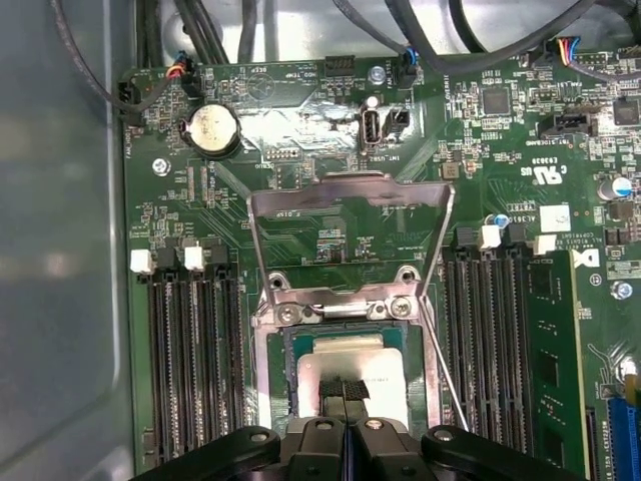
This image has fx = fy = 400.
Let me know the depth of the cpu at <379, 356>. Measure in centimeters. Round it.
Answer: About 16 centimeters from the camera.
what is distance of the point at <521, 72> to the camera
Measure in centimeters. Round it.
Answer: Looks like 18 centimeters.
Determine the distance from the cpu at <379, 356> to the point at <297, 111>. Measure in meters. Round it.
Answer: Roughly 0.11 meters in a straight line.
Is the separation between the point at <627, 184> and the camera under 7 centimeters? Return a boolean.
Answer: False
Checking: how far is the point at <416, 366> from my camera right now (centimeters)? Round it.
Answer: 17 centimeters from the camera.
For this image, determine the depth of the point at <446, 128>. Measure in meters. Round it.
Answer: 0.17 meters from the camera.
